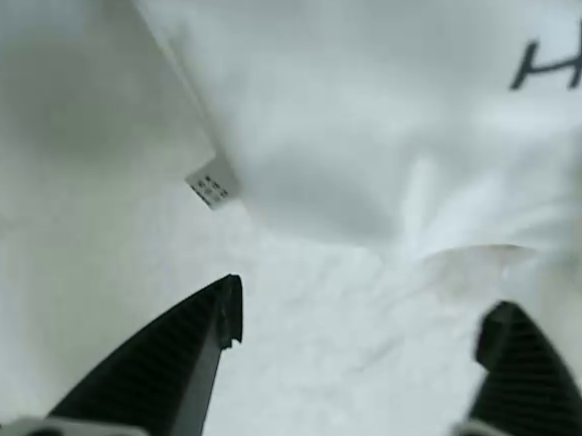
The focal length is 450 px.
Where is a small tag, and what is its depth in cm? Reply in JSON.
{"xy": [214, 184], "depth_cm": 16.4}
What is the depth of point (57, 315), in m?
0.192
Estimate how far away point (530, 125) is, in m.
0.152
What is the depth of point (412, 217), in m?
0.167
